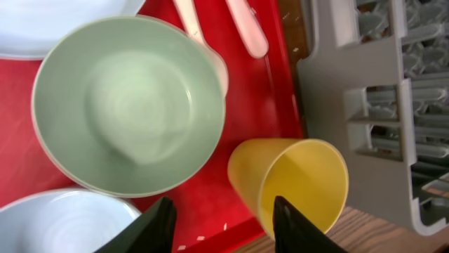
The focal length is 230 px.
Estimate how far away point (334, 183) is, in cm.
17.5
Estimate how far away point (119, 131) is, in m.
0.184
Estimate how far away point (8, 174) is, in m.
0.164
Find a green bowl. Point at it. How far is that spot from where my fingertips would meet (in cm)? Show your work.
Where the fingertips would meet: at (223, 208), depth ≈ 9.5 cm
Green bowl: at (128, 102), depth ≈ 18.4 cm
Forward = object depth - fingertip depth = 18.4 - 9.5 = 8.9 cm
Right of the fingertips ≈ -7.7 cm
Down from the fingertips ≈ -5.3 cm
Distance = √(forward² + right² + down²) = √(8.9² + (-7.7)² + (-5.3)²) = 12.9 cm
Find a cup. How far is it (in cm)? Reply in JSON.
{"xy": [293, 169], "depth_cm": 20.5}
